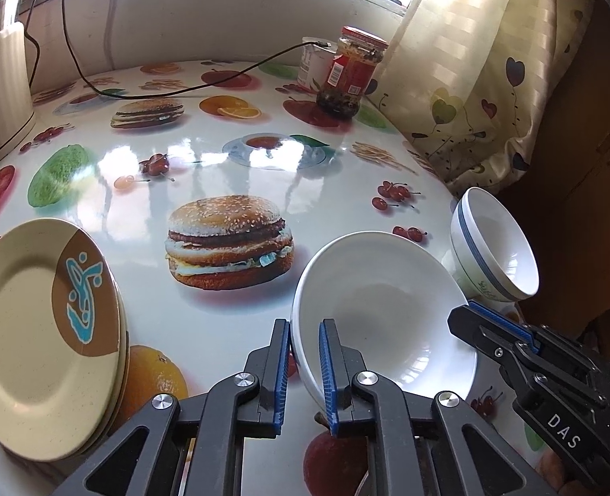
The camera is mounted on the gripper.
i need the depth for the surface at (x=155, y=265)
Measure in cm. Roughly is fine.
~16 centimeters
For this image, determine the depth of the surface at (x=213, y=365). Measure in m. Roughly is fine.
~0.14 meters
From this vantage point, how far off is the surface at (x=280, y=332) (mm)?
~105 millimeters
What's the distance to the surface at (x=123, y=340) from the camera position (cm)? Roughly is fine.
~11 centimeters
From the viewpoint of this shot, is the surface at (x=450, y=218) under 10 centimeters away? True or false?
false
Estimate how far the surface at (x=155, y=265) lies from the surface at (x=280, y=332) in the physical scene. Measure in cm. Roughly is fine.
~11 centimeters
